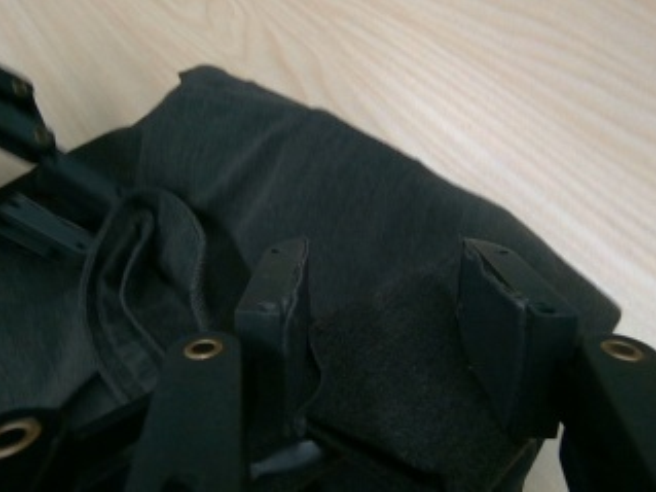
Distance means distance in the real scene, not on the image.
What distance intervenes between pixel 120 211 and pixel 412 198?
0.442 ft

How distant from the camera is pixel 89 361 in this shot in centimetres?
19.8

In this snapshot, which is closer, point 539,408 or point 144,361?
point 539,408

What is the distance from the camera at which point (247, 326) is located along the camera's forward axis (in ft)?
0.241

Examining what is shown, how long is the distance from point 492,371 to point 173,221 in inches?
6.68

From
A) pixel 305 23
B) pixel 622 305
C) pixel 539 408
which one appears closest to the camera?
pixel 539 408

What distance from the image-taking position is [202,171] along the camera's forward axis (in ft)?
0.720

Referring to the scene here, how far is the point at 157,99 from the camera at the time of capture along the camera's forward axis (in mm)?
269

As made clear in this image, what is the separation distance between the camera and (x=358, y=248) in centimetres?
18.8

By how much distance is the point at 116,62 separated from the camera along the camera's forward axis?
28.6cm

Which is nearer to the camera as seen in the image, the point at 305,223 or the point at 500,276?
the point at 500,276

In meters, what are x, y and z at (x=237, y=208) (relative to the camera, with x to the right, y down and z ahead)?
(-0.042, -0.017, 0.211)

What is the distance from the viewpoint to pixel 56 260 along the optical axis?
216 millimetres

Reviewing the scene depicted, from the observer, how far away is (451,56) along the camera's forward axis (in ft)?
0.811

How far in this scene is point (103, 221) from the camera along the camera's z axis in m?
0.212

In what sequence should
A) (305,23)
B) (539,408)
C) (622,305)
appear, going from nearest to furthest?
1. (539,408)
2. (622,305)
3. (305,23)

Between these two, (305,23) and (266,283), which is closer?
(266,283)

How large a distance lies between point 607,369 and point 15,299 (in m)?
0.241

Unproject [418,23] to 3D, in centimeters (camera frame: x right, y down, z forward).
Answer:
(5.3, -13.1, 26.0)

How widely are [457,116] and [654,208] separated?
4.01 inches

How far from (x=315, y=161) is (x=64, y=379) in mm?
146

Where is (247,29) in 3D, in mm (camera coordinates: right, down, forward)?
(-50, -135, 280)

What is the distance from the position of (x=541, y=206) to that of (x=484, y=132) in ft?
0.160
